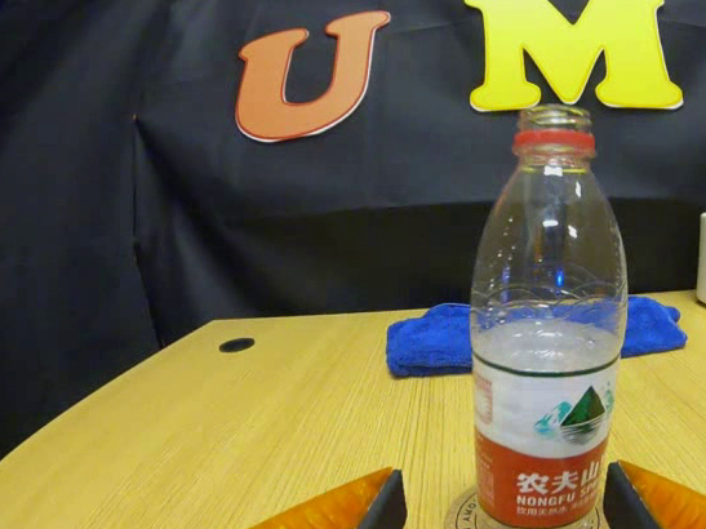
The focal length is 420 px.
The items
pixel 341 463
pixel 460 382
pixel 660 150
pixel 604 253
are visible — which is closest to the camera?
pixel 604 253

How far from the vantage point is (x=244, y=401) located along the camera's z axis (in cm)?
37.8

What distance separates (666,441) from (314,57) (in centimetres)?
78.6

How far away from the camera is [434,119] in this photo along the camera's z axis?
23.26 inches

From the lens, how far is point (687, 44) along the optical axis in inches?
17.51

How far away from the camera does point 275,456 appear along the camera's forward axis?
10.87 inches

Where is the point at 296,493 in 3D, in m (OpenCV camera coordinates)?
(-0.050, 0.159, 0.228)

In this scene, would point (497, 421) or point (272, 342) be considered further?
point (272, 342)

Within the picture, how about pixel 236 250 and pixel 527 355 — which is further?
pixel 236 250

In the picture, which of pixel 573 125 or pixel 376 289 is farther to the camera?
pixel 376 289

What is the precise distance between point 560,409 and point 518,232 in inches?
2.86

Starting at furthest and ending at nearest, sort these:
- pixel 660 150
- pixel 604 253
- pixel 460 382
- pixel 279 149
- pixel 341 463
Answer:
pixel 279 149 → pixel 660 150 → pixel 460 382 → pixel 341 463 → pixel 604 253

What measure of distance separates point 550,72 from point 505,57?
76 mm

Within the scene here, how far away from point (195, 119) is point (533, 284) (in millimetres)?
786

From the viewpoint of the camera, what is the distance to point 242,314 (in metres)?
0.753

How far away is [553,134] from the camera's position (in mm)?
126

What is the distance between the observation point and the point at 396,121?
0.610 m

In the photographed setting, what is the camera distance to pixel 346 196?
2.095ft

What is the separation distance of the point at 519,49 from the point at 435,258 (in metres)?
0.403

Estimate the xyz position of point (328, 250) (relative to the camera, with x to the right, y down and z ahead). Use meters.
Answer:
(-0.040, -0.025, 0.665)

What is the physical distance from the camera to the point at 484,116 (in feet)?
1.854

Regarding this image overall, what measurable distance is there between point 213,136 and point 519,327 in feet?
2.417

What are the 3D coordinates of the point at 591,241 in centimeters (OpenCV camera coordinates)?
(7.8, -1.0, 12.0)
